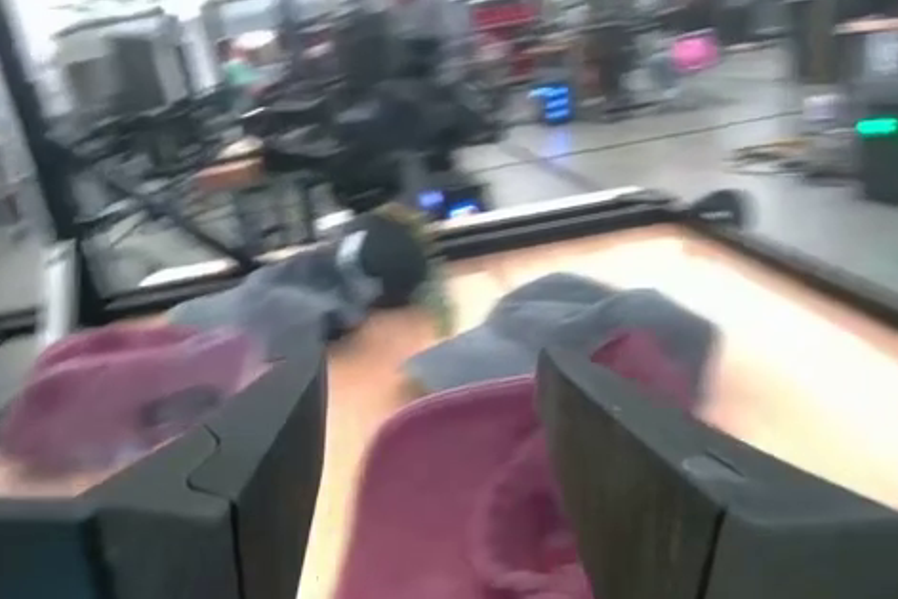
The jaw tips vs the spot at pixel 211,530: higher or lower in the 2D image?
higher
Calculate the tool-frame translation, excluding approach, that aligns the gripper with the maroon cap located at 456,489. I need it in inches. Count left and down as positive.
(-1.2, 6.3)
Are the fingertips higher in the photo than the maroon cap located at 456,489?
yes
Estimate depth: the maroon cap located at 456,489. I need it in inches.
12.7
